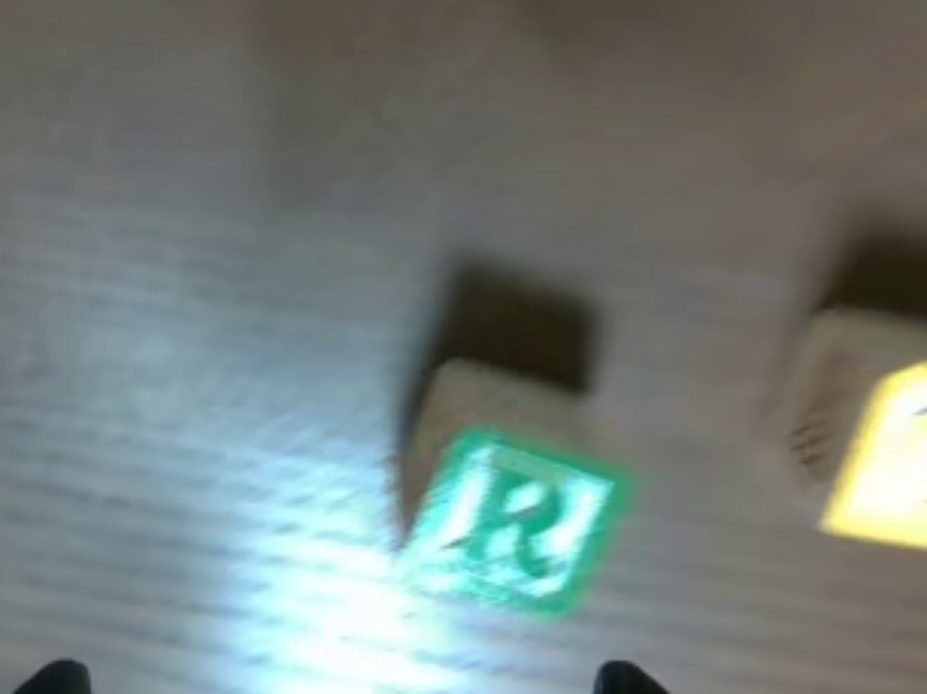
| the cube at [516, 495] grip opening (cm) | 4.0 |
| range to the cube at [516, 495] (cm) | 15.9 |
